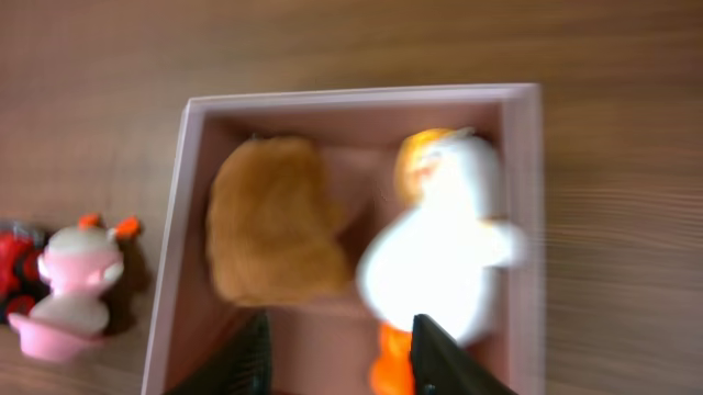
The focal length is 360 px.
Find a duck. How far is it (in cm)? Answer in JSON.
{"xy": [433, 257], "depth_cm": 18.9}
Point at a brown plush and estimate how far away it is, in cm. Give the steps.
Location: (279, 264)
Endpoints: (253, 139), (288, 303)
Apparent size = sqrt((288 - 253)**2 + (303 - 139)**2) = 168 px
Real size ~ 10.7 cm
Distance = focal length * real size / apparent size = 360 * 10.7 / 168 = 22.9 cm
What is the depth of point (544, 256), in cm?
23.8
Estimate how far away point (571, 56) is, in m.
0.26
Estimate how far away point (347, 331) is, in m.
0.26
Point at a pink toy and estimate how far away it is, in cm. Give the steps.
Location: (81, 268)
Endpoints: (46, 359), (92, 215)
Apparent size = sqrt((92 - 46)**2 + (359 - 215)**2) = 151 px
Real size ~ 12.5 cm
Distance = focal length * real size / apparent size = 360 * 12.5 / 151 = 29.8 cm
